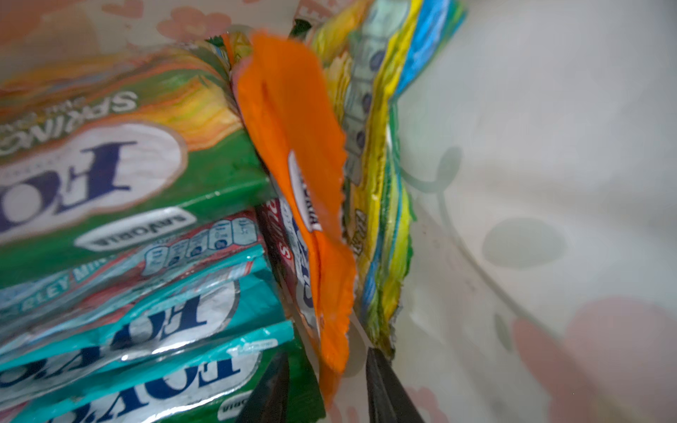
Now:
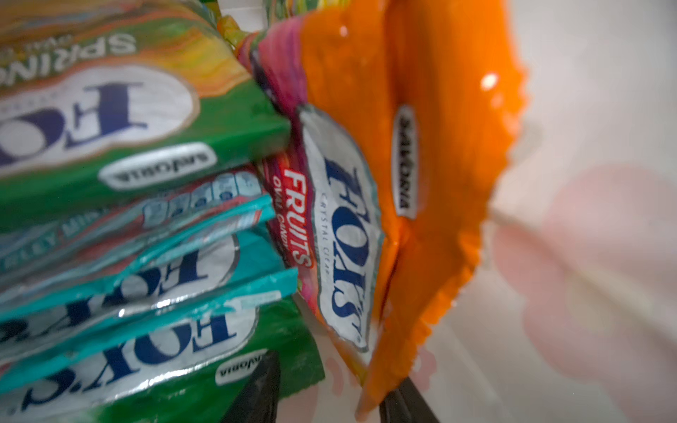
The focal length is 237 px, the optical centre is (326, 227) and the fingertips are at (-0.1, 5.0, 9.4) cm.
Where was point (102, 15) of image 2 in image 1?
[114, 74]
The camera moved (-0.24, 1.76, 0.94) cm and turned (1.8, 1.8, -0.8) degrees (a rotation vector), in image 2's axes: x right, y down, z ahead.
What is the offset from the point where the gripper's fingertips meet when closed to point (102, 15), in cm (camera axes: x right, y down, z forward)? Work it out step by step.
Match in image 1: (114, 74)
Lens distortion: small
Without the rotation = (114, 74) rotated by (-1.8, -1.8, 0.8) degrees = (107, 77)
Disparity in y = 77 - 15 = 62 px
Pixels from centre = 77 - 227 = -150 px
Depth = (focal length * move down - pixels from centre * move ahead) / disparity = (237 * 1.76 - (-150) * 0.94) / 62 = (417.12 - (-141)) / 62 = 558.12 / 62 = 9.0 cm
Right of the camera ≈ -8.4 cm
Down from the camera ≈ -7.6 cm
Offset = (right, down, depth) - fingertips = (-8.4, -7.6, 9.0) - (-0.1, 5.0, 9.4) = (-8.3, -12.6, -0.4) cm
Between the fingers? no
